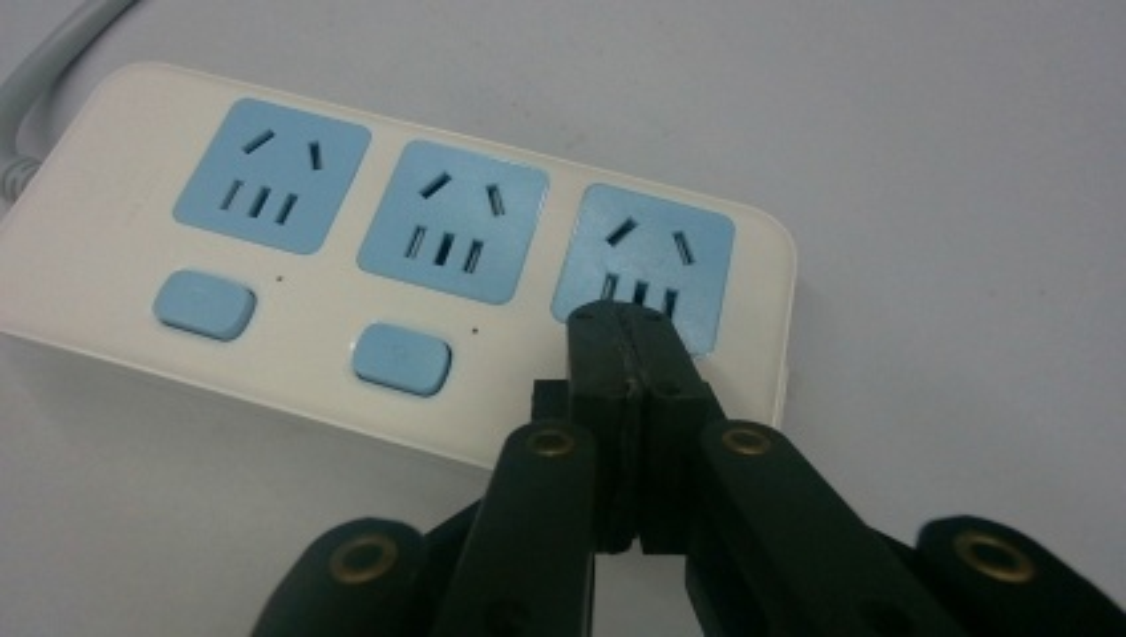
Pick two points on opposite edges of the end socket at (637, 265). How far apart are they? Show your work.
Actual span: about 3.4 cm
Edges: (569, 248), (726, 288)
Span in the image = sqrt((726 - 569)^2 + (288 - 248)^2) = 162 px
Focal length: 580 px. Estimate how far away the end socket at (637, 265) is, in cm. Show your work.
Distance from the camera = focal length * actual span / span in the image = 580 * 3.4 / 162 = 12.2 cm
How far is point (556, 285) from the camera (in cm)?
12.0
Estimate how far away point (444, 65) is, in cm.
17.7
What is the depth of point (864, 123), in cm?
17.4
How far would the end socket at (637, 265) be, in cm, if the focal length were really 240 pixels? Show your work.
Distance from the camera = focal length * actual span / span in the image = 240 * 3.4 / 162 = 5.0 cm
